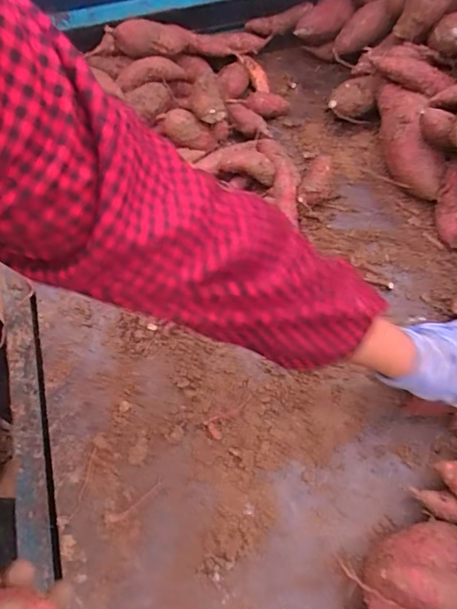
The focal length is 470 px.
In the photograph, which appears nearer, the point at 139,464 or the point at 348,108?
the point at 139,464

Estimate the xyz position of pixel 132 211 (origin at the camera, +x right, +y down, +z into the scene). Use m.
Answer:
(-0.047, -0.046, 0.230)

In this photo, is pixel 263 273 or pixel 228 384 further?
pixel 228 384

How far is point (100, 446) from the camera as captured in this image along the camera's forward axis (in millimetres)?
520

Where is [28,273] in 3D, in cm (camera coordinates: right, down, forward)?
(-10.5, -1.6, 24.7)

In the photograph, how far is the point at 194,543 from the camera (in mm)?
477

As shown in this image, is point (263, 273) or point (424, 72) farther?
point (424, 72)

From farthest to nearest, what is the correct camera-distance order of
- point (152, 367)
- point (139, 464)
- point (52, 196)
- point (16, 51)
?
point (152, 367)
point (139, 464)
point (52, 196)
point (16, 51)

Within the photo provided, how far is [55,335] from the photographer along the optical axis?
583 millimetres

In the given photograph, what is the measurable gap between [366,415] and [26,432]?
399mm

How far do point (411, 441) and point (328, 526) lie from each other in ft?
0.432

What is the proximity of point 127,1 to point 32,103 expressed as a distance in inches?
25.57

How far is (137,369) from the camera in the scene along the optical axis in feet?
1.864

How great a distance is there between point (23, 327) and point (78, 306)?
0.258ft

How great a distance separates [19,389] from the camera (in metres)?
0.574

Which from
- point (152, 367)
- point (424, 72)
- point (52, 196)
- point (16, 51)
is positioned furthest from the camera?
point (424, 72)

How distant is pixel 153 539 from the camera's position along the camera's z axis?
1.574 ft

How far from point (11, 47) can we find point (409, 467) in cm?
51.2

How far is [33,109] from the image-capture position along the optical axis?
0.608 feet

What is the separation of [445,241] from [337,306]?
1.168ft

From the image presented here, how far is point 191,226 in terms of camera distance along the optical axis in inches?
10.17

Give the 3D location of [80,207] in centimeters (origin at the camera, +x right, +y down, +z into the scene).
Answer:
(-6.9, -4.5, 21.7)

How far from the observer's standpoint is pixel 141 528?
0.483 m
